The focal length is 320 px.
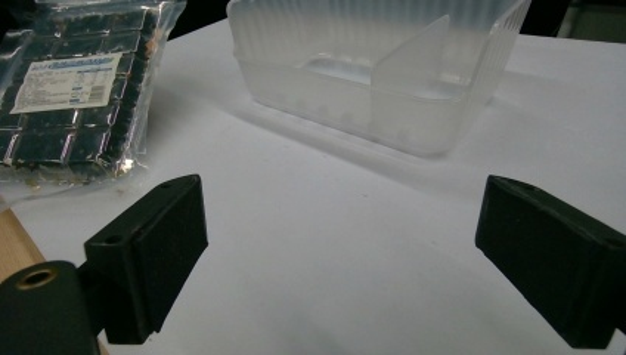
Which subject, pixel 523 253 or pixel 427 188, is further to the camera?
pixel 427 188

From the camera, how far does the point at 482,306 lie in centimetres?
15.0

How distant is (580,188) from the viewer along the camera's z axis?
0.196 m

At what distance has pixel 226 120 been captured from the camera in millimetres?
313

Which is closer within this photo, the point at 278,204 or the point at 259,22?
the point at 278,204

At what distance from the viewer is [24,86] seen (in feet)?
0.933

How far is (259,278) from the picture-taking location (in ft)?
0.579

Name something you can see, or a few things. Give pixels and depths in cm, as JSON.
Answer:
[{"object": "container", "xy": [383, 73], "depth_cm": 23.5}, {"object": "bag", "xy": [67, 95], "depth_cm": 27.5}]

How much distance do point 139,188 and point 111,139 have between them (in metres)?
0.048

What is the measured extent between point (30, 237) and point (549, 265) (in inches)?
11.54

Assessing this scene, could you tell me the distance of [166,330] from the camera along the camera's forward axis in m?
0.160

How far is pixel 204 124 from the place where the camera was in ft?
1.023

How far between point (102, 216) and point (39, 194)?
0.257ft

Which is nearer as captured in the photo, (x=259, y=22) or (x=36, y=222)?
(x=36, y=222)

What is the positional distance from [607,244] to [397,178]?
16.2cm

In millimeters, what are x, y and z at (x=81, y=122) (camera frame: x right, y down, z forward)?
(-190, -46, 263)

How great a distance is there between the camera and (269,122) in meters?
0.300

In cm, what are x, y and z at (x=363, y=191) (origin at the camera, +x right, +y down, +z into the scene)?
(3.5, 1.0, 21.7)
